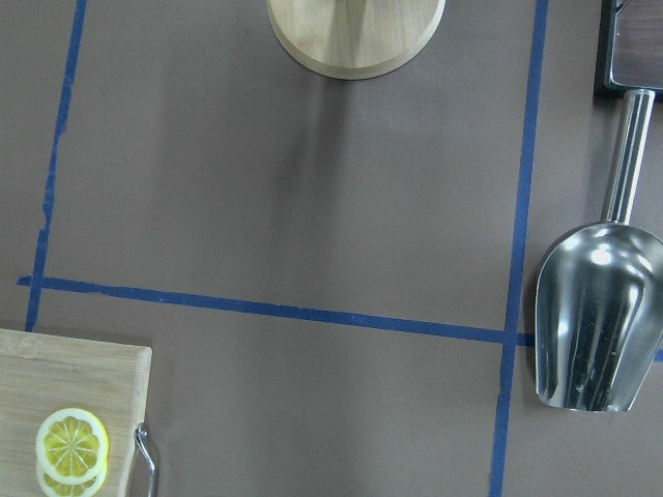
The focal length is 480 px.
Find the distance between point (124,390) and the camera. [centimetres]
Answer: 39 centimetres
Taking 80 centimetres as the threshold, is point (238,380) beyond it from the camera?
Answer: no
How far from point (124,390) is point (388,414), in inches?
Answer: 8 inches
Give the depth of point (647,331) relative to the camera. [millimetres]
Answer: 349 millimetres
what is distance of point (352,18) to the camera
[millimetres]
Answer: 400 millimetres
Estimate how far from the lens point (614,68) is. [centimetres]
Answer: 38 centimetres
